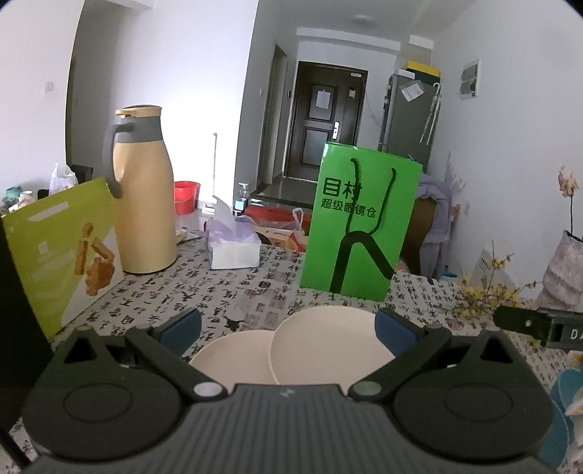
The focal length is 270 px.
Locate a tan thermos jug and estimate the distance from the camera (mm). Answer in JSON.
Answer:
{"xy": [140, 208], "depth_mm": 445}

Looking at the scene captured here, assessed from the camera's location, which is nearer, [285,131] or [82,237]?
[82,237]

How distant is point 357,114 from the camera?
437.7 cm

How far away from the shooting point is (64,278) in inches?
12.45

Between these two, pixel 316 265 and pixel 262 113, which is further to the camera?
pixel 262 113

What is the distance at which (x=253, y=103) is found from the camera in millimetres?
2788

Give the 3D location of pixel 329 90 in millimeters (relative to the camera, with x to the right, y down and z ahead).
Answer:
(741, -2736, 4303)

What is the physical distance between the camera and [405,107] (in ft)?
8.477

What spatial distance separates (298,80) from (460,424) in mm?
5224

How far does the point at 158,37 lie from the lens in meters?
2.239

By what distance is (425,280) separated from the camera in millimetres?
627

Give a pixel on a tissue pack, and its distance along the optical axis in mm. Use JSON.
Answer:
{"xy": [233, 244], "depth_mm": 546}

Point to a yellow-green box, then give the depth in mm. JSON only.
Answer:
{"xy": [55, 252], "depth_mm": 294}

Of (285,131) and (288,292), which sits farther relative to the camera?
(285,131)

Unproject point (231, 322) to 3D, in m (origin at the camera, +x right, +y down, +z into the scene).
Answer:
(-0.092, 0.130, 0.425)

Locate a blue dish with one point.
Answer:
(565, 401)

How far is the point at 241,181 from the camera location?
305.5 centimetres

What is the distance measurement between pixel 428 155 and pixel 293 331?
3080 mm

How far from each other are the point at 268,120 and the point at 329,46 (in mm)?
1964

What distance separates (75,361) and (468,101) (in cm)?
263.4

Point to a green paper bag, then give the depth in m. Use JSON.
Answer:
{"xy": [359, 222], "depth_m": 0.479}

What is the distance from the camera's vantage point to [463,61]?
1740 millimetres
